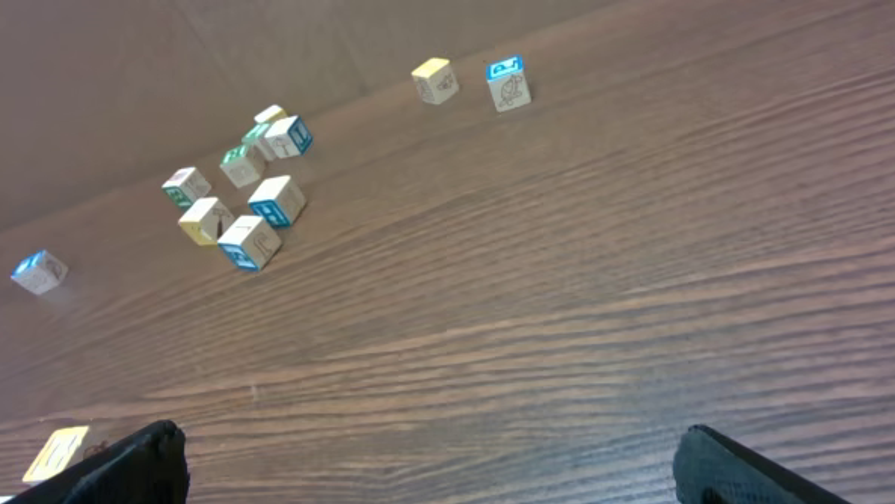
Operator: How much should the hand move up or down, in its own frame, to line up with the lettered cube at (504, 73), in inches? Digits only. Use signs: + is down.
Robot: -2.0
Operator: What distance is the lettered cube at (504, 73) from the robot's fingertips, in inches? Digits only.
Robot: 14.1
